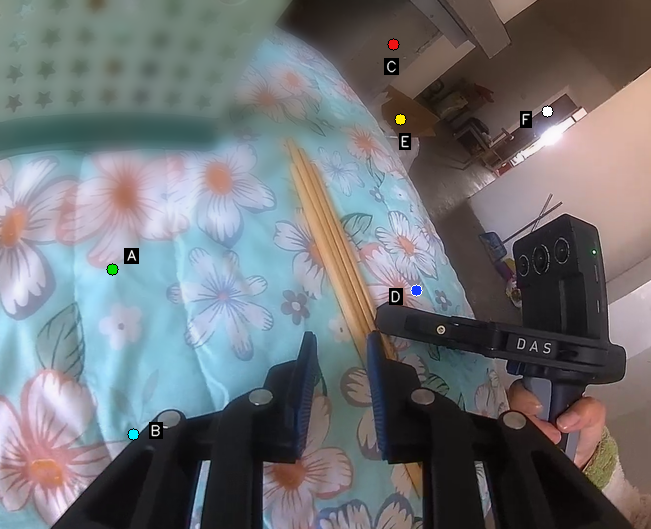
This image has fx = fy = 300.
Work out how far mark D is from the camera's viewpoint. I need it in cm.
21.6

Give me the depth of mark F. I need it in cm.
314.1

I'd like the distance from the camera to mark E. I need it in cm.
96.3

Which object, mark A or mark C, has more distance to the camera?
mark C

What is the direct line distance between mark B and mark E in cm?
110.8

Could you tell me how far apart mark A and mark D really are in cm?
19.4

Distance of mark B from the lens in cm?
8.2

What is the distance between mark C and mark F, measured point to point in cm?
454.8

